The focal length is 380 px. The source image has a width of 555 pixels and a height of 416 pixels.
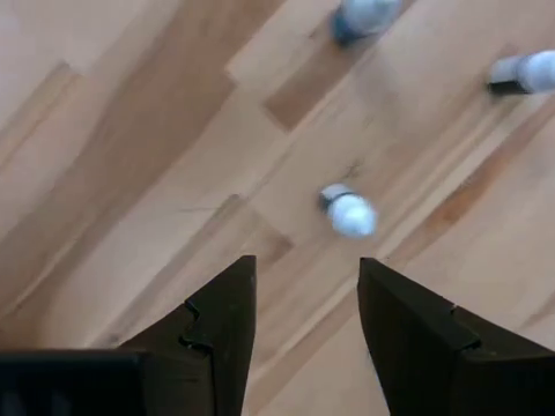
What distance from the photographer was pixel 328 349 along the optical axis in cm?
21.6

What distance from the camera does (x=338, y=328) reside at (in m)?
0.214

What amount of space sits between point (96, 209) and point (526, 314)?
0.255 metres

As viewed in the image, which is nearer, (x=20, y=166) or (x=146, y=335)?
(x=146, y=335)

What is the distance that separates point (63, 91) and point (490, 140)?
0.212 metres

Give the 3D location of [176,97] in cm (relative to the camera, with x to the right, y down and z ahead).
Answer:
(-4.7, -5.1, 17.3)

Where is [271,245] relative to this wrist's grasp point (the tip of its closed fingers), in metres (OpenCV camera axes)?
(-0.014, 0.000, 0.087)

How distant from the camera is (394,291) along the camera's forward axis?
8.2cm

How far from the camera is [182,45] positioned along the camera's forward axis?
0.552 ft

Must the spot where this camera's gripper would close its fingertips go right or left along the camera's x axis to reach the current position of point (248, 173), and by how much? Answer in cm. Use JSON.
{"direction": "left", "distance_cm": 2.5}

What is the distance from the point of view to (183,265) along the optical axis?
0.193 meters

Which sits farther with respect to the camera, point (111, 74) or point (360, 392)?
point (360, 392)

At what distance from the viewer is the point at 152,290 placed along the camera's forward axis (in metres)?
0.193

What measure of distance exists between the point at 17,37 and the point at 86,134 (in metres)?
0.047

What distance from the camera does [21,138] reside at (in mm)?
168

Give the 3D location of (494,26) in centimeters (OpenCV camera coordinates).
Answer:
(10.8, -9.0, 18.4)

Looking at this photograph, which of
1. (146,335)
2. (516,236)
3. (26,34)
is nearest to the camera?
(146,335)

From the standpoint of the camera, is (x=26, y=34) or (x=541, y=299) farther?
(x=541, y=299)

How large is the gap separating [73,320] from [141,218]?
66 mm

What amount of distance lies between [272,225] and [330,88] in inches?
2.91

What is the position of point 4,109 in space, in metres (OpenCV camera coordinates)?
(-0.121, -0.044, 0.165)

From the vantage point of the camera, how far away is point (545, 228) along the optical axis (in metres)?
0.215

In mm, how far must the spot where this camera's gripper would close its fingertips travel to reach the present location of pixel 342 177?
93

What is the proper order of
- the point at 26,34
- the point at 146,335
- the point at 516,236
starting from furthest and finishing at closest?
the point at 516,236
the point at 26,34
the point at 146,335

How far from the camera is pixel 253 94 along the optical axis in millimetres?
177

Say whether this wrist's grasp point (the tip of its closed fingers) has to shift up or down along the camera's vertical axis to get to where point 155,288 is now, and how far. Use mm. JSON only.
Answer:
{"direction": "down", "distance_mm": 22}

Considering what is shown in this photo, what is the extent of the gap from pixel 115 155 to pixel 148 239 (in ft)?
0.144
